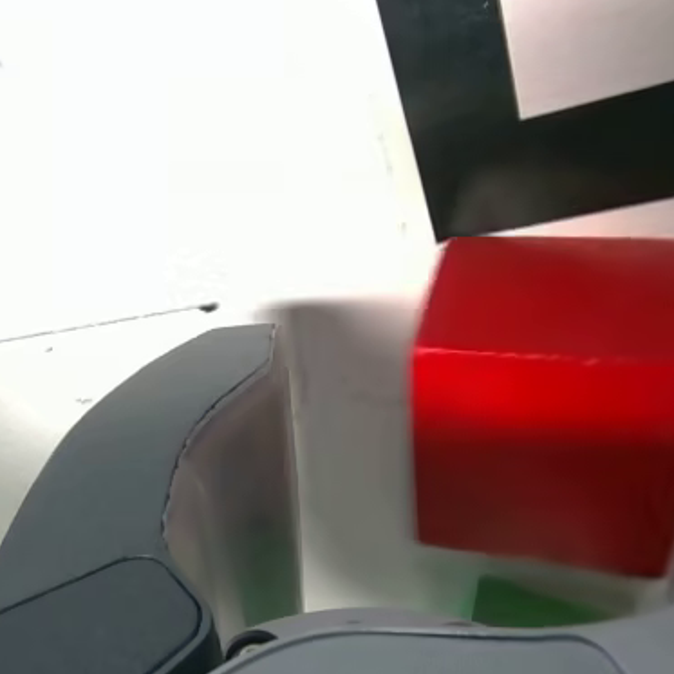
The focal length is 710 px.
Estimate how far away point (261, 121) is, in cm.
12.9
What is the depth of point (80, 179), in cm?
15.0
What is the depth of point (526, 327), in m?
0.10
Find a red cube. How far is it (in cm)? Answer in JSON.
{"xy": [570, 355], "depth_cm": 9.4}
